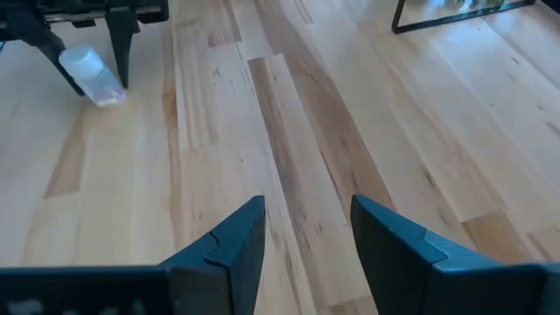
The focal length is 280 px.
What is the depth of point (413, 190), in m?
0.244
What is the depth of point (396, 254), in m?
0.072
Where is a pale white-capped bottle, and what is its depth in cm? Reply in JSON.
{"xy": [84, 66], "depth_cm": 26.5}
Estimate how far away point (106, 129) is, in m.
0.294
